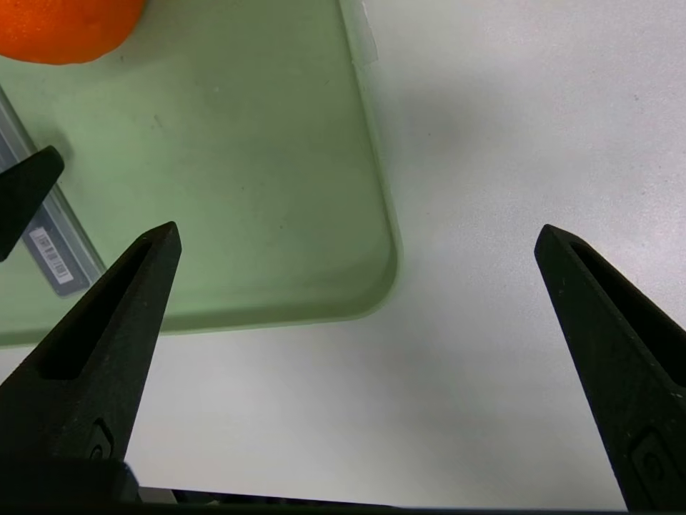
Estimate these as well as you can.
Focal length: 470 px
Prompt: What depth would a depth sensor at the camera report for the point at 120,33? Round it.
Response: 18 centimetres

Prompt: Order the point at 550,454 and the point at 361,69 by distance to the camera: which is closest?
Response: the point at 361,69

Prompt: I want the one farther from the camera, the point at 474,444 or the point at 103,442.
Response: the point at 474,444

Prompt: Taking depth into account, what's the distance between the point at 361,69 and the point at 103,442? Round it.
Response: 17 centimetres

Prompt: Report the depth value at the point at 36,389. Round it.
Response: 7 centimetres

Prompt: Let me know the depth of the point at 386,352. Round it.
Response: 25 centimetres

